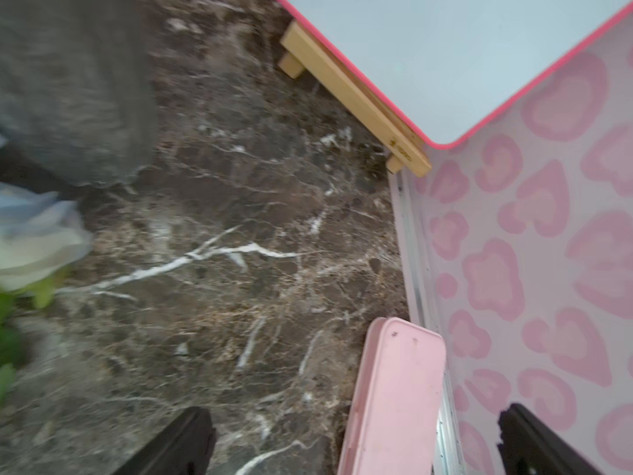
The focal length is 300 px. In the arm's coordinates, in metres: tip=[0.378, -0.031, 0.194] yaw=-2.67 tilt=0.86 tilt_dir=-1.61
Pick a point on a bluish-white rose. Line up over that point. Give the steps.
Bluish-white rose: at (5, 234)
Spot straight below the gripper: (243, 370)
Error right in the image ≈ -0.134 m
Error up in the image ≈ 0.071 m
Image right, in the arm's axes = (cos(yaw), sin(yaw)) = (cos(-2.67), sin(-2.67)) = (-0.891, -0.454)
Image up, in the arm's axes = (-sin(yaw), cos(yaw)) = (0.454, -0.891)
Move = error right × image right + error up × image up = -0.134 × (-0.891, -0.454) + 0.071 × (0.454, -0.891) = (0.152, -0.002) m
Target = tip + move = (0.378, -0.031) + (0.152, -0.002) = (0.530, -0.033) m
Length of the move = √(0.152² + (-0.002)²) = 0.152 m
Already lined up (within 0.02 m)? 0.152 ≥ 0.02, so no
